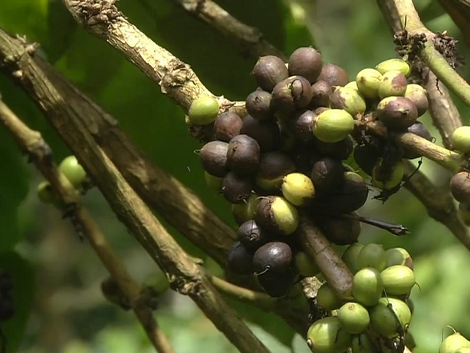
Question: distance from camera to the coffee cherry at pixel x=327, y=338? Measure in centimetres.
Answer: roughly 40.4 cm

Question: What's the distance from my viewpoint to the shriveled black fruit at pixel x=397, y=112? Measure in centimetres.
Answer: roughly 40.9 cm

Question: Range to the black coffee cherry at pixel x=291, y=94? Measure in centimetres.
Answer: roughly 40.5 cm

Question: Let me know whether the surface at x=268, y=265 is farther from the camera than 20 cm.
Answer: yes

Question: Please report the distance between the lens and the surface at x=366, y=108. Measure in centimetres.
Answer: roughly 42.4 cm

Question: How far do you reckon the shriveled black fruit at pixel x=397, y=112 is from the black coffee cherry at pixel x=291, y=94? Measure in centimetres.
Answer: roughly 3.5 cm

